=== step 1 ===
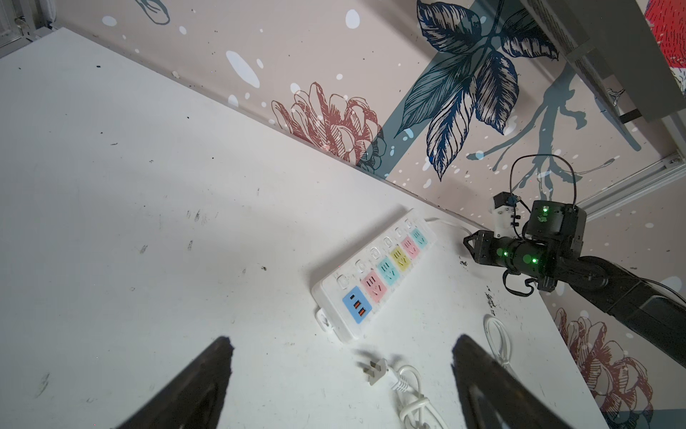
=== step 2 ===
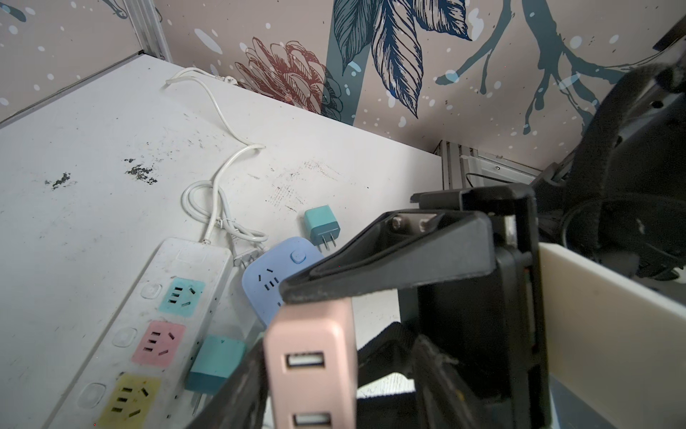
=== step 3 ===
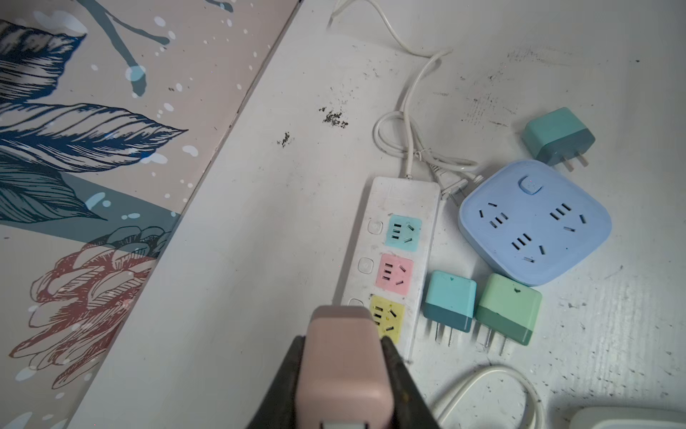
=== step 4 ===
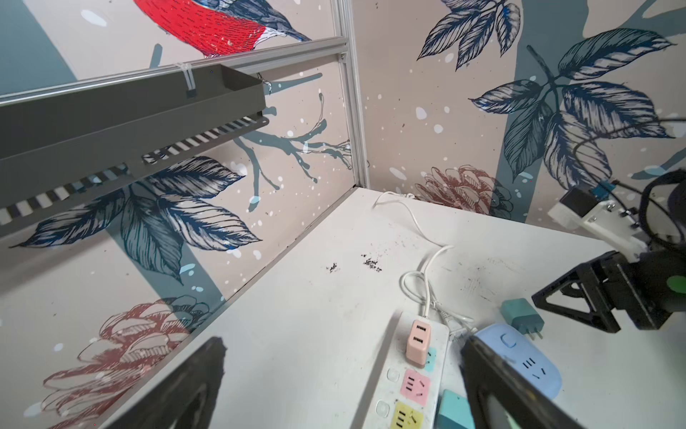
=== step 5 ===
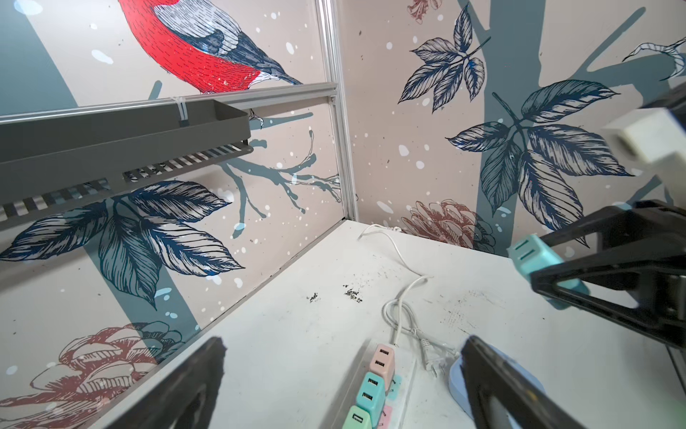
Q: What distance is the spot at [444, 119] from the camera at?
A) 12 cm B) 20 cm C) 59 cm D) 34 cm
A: C
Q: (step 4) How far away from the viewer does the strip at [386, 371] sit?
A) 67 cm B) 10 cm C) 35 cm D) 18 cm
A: C
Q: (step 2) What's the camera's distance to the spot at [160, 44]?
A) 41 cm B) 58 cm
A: B
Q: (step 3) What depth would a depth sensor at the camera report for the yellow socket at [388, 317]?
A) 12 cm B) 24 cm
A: B
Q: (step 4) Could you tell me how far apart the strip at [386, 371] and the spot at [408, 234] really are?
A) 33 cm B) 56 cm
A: A
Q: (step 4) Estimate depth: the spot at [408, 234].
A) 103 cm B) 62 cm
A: B
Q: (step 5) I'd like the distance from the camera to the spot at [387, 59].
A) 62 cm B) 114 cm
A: A
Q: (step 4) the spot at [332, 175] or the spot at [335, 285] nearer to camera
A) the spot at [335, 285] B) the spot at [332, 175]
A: A
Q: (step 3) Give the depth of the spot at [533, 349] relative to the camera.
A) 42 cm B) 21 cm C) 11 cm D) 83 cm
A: B
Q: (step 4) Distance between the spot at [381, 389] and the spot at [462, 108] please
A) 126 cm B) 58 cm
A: B
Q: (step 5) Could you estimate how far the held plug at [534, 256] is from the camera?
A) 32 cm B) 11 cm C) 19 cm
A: C
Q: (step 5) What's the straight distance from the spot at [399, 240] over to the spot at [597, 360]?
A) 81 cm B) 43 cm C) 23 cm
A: B
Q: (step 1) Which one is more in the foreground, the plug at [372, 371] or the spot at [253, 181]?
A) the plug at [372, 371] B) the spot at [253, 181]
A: A
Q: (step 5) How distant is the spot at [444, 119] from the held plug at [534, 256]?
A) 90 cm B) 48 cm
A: B
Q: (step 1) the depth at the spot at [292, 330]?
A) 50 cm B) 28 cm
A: B
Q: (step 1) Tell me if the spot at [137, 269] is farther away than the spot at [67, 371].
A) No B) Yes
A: B
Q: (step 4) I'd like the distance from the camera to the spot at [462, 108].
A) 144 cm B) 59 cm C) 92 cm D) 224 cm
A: B
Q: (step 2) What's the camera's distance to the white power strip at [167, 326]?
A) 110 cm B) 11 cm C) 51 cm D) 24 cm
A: D
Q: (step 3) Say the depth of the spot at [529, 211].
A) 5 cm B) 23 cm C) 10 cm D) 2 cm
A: B
